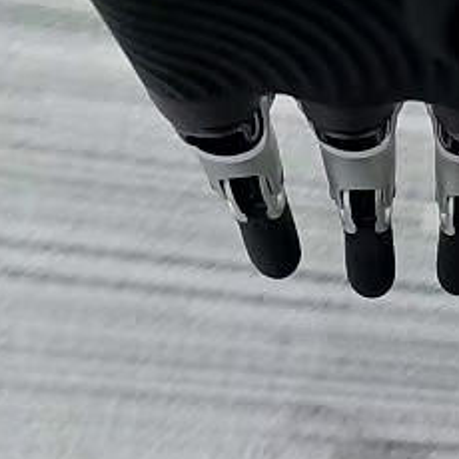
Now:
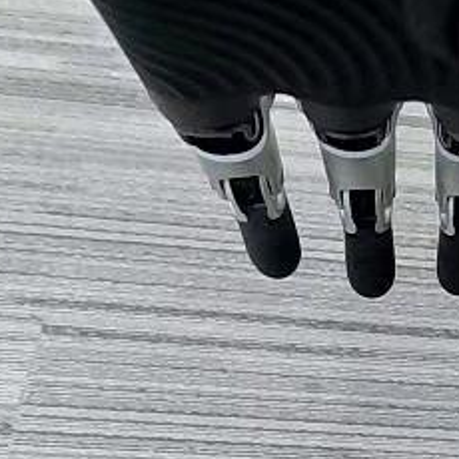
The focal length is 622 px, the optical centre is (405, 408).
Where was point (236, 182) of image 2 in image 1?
on the gripper
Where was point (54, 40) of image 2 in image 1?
out of view
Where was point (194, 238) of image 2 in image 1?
[160, 180]
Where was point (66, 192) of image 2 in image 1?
[26, 126]
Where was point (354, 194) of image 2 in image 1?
on the gripper
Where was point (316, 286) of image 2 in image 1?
hidden
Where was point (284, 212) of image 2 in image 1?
on the gripper
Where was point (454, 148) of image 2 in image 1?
on the gripper
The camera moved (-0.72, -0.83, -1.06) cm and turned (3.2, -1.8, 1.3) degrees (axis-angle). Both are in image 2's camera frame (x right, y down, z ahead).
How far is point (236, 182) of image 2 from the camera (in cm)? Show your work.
Same point in image 1: it moves with the camera, so can't triangulate
Depth ~ 13.9 cm
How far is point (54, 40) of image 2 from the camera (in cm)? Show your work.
Same point in image 1: out of view, so can't triangulate
Depth ~ 72.9 cm
